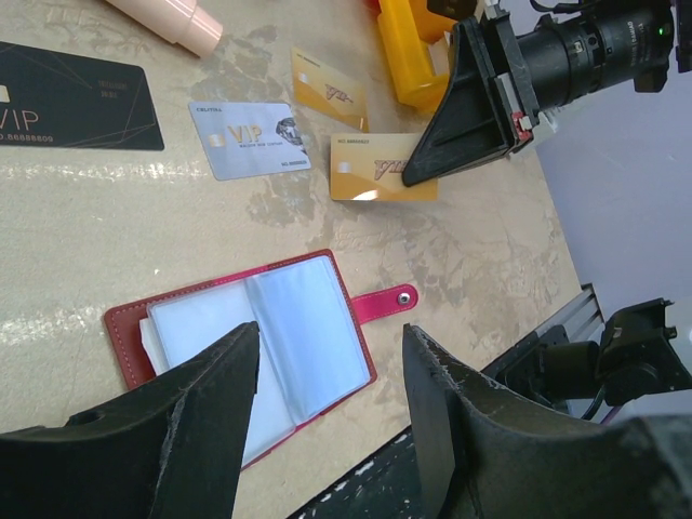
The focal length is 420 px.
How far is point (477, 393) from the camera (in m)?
0.085
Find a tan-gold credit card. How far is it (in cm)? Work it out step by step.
Location: (369, 162)
Edges: (383, 134), (383, 200)
Span in pixels = 200 - 134 = 66 px
Real span ~ 5.3 cm
Distance from the camera = focal length * real span / span in pixels = 420 * 5.3 / 66 = 33.7 cm
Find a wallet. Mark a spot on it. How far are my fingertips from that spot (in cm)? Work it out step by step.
Where the fingertips would meet: at (329, 332), depth ~ 14.8 cm
Wallet: at (316, 362), depth ~ 26.9 cm
Ahead = object depth - fingertip depth = 26.9 - 14.8 = 12.1 cm
Right of the fingertips ~ -1.5 cm
Down from the fingertips ~ 3.9 cm
Straight-line distance = sqrt(ahead**2 + right**2 + down**2) = sqrt(12.1**2 + (-1.5)**2 + 3.9**2) = 12.8 cm
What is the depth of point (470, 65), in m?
0.308
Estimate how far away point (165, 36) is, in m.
0.255
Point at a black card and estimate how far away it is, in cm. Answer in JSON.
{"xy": [61, 100], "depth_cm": 21.3}
